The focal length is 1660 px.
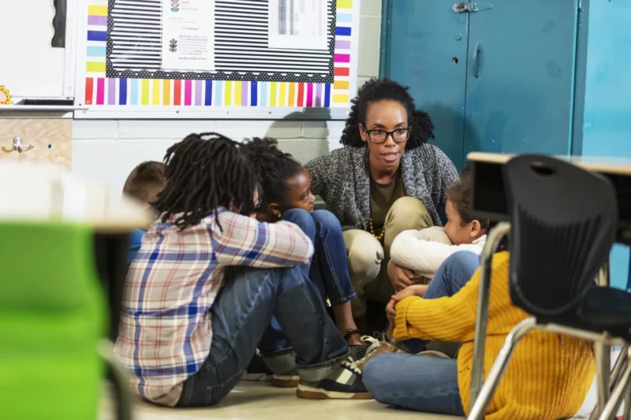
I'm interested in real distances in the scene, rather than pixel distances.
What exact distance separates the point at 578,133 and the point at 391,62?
186cm

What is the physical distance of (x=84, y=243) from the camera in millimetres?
1806

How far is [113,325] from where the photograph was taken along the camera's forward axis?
8.07 ft

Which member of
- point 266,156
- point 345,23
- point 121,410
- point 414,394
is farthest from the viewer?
point 345,23

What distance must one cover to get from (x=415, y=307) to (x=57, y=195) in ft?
8.37

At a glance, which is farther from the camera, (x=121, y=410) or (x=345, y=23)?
(x=345, y=23)

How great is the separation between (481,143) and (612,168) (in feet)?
9.45

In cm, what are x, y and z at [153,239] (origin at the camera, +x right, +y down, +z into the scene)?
(-45, 8, 461)

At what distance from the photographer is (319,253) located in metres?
5.70

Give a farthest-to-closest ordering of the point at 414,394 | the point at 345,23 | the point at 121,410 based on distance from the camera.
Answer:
the point at 345,23 → the point at 414,394 → the point at 121,410

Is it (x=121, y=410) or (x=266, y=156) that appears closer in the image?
(x=121, y=410)

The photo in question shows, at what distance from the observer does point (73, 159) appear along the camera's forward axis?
644cm

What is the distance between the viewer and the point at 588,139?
5.85 meters

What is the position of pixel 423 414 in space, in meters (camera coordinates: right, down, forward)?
(0.30, 0.58, 4.71)

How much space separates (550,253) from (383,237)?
282cm

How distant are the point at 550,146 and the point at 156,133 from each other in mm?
1645

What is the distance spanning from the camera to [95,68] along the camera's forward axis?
21.0 feet

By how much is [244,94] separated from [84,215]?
5152 mm

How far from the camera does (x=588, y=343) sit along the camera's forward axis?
13.8 ft

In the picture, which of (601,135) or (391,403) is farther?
(601,135)

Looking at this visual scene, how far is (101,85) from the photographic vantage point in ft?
21.2

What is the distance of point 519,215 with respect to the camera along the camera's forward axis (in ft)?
11.8

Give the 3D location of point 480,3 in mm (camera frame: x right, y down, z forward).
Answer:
(655, -820, 6601)
